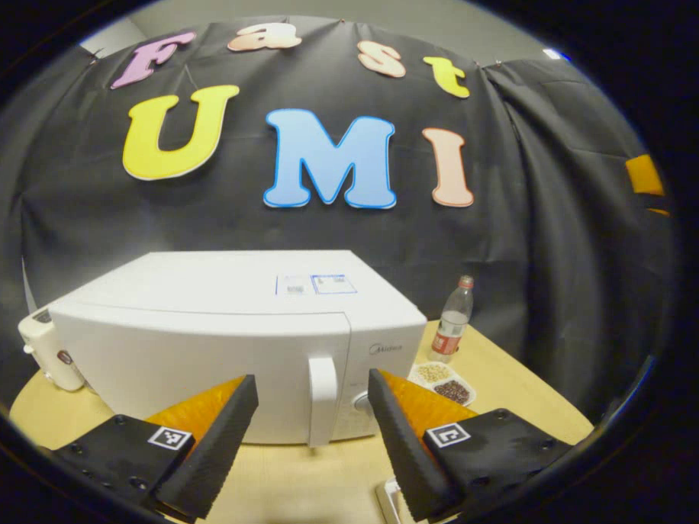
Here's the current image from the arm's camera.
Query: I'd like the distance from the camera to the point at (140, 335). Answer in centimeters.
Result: 14.3cm
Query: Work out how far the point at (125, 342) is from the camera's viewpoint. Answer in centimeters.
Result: 13.9cm
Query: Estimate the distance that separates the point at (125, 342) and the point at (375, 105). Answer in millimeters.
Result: 791mm
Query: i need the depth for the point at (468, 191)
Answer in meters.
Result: 0.704m
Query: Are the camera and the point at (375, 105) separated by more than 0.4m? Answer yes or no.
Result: Yes
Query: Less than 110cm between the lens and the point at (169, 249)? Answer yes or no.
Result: Yes
